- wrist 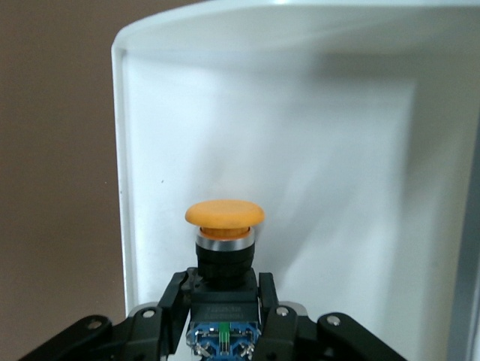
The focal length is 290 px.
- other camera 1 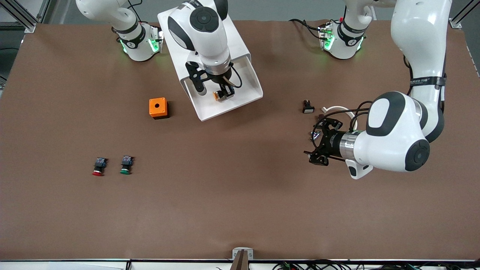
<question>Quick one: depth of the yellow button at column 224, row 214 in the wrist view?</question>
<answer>0.137 meters.</answer>
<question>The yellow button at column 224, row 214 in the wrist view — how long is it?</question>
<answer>0.036 meters.</answer>
